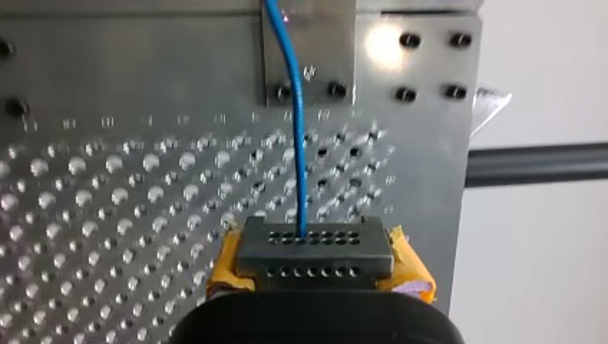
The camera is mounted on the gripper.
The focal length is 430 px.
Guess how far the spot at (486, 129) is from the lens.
From the viewpoint of this photo, the spot at (486, 129) is 31.1 centimeters away.
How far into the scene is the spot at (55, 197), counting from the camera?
The distance from the camera to the spot at (55, 197) is 24.6 centimeters.
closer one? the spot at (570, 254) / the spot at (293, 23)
Between the spot at (570, 254) and the spot at (293, 23), the lens is nearest to the spot at (293, 23).
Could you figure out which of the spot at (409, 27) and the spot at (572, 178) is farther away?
Of the spot at (409, 27) and the spot at (572, 178), the camera is farther from the spot at (572, 178).
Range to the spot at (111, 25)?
The camera sees the spot at (111, 25) at a depth of 22.0 centimeters.
